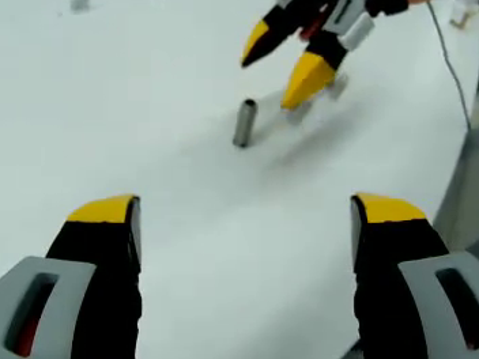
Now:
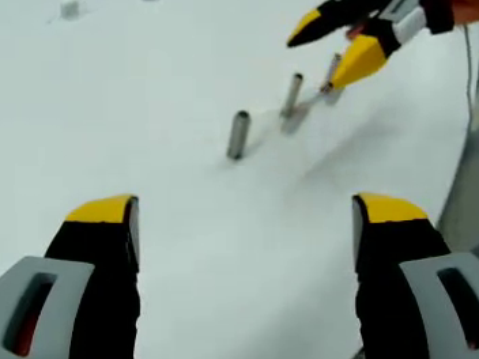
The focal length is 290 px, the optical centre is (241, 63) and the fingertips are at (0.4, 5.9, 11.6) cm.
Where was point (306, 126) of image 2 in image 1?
[310, 117]
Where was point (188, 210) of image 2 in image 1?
[192, 199]
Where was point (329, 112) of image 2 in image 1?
[333, 104]
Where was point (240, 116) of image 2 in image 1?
[246, 103]
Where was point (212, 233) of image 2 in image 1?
[216, 221]
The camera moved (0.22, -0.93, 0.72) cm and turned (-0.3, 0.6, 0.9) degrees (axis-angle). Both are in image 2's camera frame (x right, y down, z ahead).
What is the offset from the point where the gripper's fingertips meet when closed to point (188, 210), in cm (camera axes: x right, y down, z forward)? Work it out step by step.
Same point in image 1: (192, 199)
Lens distortion: too large to triangulate
Depth by eye ≈ 21.9 cm
Right of the camera ≈ -4.4 cm
Down from the camera ≈ 12.3 cm
From the fingertips = (right, down, depth) − fingertips = (-4.4, 12.3, 21.9) − (0.4, 5.9, 11.6) = (-4.8, 6.4, 10.3) cm
If I closed now, would that point be between the fingertips? no
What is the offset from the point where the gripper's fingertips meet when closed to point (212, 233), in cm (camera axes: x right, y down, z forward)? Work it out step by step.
Same point in image 1: (216, 221)
Lens distortion: too large to triangulate
Depth by eye ≈ 20.5 cm
Right of the camera ≈ -2.3 cm
Down from the camera ≈ 13.7 cm
From the fingertips = (right, down, depth) − fingertips = (-2.3, 13.7, 20.5) − (0.4, 5.9, 11.6) = (-2.7, 7.8, 8.9) cm
If I closed now, would that point be between the fingertips? no
